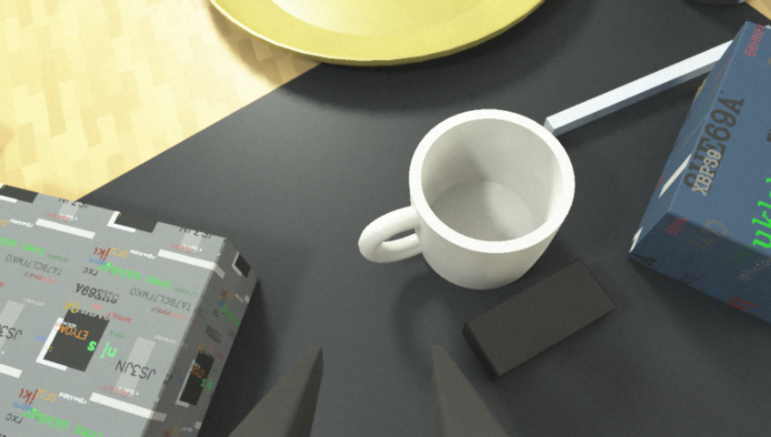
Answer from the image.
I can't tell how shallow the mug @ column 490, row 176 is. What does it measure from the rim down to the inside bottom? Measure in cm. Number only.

5.4

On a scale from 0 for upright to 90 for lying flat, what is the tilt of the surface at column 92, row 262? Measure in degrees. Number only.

90

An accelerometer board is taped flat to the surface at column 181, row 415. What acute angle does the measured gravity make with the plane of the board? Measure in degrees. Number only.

0

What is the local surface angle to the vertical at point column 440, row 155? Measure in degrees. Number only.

1

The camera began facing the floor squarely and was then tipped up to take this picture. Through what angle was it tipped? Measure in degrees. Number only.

25

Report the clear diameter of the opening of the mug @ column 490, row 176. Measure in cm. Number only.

6.1

